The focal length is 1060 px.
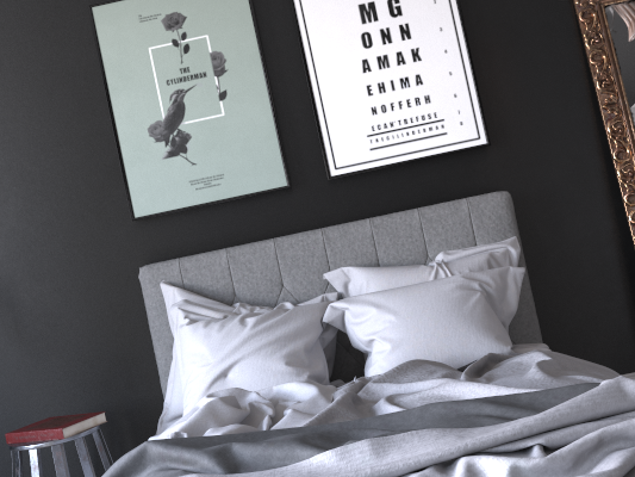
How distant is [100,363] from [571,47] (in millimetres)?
2741

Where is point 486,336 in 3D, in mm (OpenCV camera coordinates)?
(682, 396, 4347)

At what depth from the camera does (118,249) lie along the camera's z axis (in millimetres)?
5135

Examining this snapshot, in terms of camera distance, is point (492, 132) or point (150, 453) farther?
point (492, 132)

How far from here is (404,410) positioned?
3193 millimetres

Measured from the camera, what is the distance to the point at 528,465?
257 centimetres

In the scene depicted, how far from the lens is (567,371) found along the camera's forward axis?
3679 millimetres

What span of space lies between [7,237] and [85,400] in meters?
0.88

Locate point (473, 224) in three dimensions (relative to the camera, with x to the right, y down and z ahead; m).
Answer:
(0.72, -0.07, 4.96)

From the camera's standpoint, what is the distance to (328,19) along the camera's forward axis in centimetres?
505

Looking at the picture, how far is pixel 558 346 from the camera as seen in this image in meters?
5.13

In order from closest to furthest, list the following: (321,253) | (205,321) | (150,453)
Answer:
(150,453)
(205,321)
(321,253)

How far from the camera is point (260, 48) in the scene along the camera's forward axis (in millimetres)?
5051

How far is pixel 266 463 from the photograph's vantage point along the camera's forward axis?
298cm

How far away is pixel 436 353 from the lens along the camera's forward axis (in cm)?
431

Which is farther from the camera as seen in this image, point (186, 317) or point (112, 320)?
point (112, 320)

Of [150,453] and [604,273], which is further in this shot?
[604,273]

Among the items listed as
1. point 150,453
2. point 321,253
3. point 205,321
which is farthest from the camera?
point 321,253

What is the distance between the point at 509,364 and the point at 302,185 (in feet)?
5.25

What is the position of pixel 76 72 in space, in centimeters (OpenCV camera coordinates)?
(-118, -82, 511)

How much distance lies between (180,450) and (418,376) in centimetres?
117

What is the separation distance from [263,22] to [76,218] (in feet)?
4.36

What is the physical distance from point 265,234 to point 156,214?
53 cm
